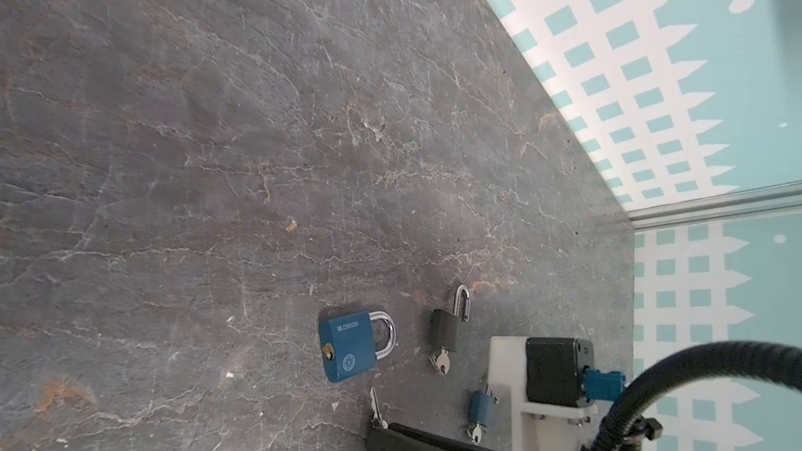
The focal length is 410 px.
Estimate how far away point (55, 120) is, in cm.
18.0
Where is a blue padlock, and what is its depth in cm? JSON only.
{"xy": [348, 346], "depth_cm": 26.4}
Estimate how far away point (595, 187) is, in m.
0.653
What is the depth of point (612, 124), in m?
0.643
